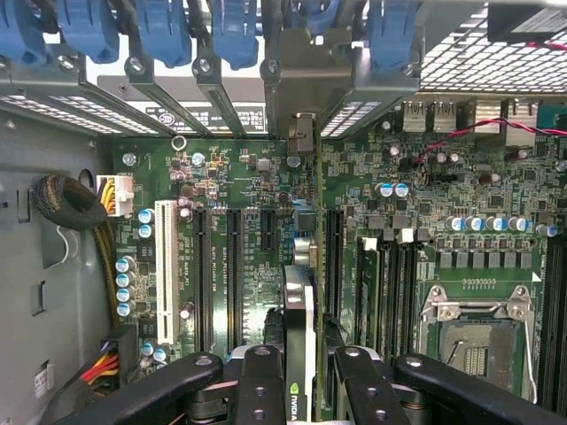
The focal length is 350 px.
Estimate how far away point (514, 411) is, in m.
0.076
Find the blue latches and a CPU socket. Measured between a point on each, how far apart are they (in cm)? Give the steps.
Blue latches: pixel (164, 30), depth ≈ 8.9 cm
CPU socket: pixel (474, 340), depth ≈ 22.5 cm
Offset in the image plane ≈ 20.2 cm
Depth offset = 22.5 - 8.9 = 13.6 cm
Total distance = √(offset in the image plane² + depth offset²) = √(20.2² + 13.6²) = 24.4 cm
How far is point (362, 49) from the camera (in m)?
0.102
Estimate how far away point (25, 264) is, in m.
0.150
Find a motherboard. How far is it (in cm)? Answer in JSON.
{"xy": [240, 177], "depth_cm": 21.5}
